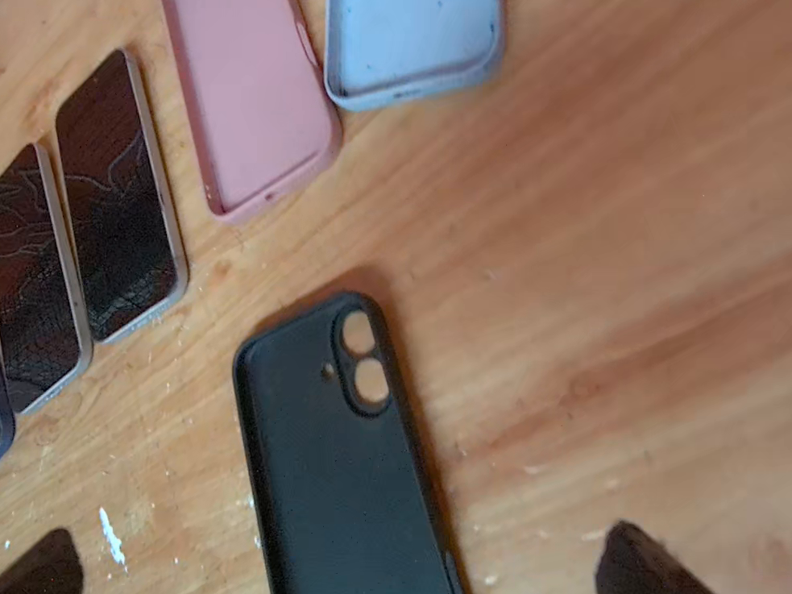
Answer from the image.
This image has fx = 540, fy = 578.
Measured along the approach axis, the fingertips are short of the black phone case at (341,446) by 9.0 centimeters.
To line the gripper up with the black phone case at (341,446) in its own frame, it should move 0.1 centimeters right and 7.0 centimeters down.
